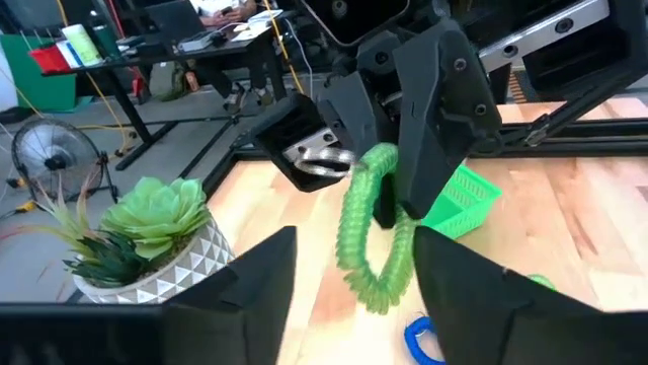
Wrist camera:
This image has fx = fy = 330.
1. Would the centre of the photo get closer to the white patterned plant pot at (206, 257) if the white patterned plant pot at (206, 257) were nudged slightly rightward?
yes
2. Suppose the image is cut down the middle and the two halves trade places. Would the white patterned plant pot at (206, 257) then sit in the right-hand half?
yes
